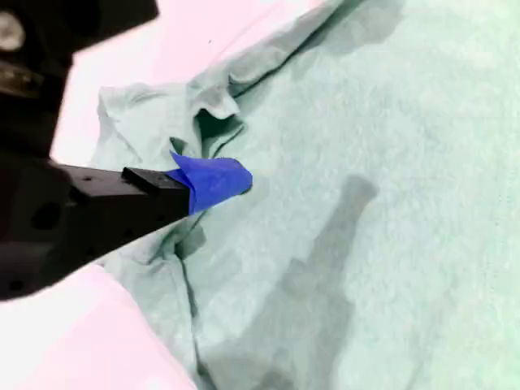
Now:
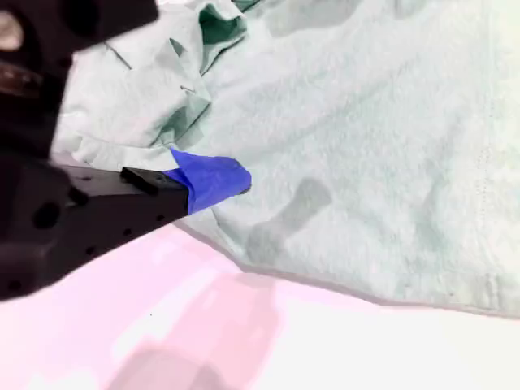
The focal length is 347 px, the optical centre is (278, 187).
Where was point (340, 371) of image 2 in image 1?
out of view
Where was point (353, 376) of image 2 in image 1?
out of view
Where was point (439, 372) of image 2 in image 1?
out of view
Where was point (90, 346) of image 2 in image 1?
out of view
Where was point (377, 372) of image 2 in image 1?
out of view
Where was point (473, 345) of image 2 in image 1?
out of view
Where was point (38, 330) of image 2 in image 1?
out of view
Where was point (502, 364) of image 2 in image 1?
out of view
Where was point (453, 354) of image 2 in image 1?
out of view
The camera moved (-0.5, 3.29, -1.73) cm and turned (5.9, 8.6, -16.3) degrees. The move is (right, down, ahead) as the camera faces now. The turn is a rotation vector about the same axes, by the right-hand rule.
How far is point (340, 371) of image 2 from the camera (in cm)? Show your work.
Same point in image 1: out of view, so can't triangulate
Depth: about 11.8 cm
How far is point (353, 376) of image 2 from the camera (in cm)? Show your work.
Same point in image 1: out of view, so can't triangulate
Depth: about 11.7 cm
